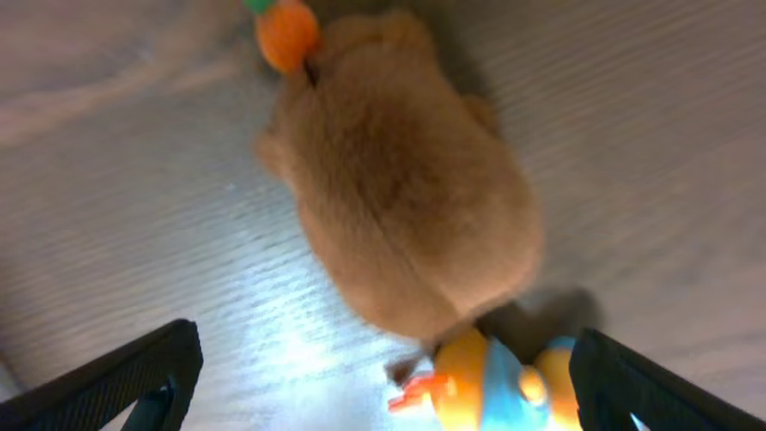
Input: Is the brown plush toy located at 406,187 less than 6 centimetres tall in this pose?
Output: no
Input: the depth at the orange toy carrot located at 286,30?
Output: Around 12.4 centimetres.
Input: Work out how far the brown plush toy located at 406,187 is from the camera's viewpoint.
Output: The depth is 10.8 centimetres.
